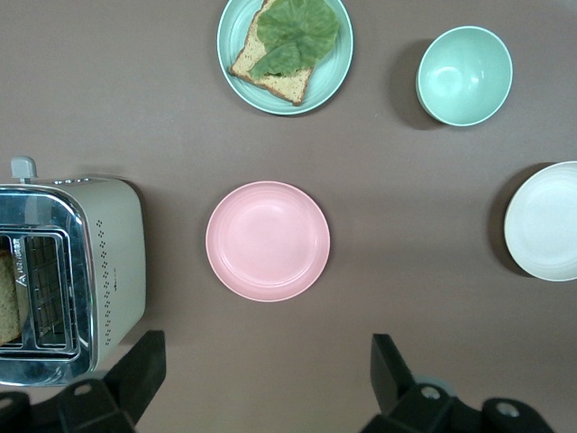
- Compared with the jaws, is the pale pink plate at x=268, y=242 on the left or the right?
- left
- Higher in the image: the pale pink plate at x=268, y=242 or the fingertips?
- the pale pink plate at x=268, y=242
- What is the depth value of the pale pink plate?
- 0.576 m
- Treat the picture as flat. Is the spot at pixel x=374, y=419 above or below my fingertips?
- below
